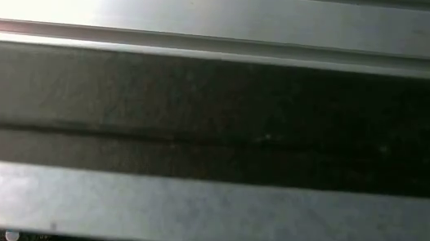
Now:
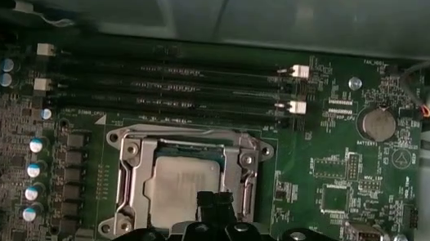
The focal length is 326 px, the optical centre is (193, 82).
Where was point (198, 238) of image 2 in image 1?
on the gripper
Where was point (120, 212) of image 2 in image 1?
out of view
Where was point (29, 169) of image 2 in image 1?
out of view
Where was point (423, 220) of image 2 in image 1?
out of view
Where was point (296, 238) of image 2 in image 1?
on the gripper
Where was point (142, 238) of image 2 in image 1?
on the gripper
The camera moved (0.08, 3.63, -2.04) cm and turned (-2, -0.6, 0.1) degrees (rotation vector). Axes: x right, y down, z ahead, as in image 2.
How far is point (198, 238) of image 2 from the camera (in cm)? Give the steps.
In image 1: it moves with the camera, so can't triangulate
Depth ≈ 10.6 cm
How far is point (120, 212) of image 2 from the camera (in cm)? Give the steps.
In image 1: out of view, so can't triangulate
Depth ≈ 19.3 cm
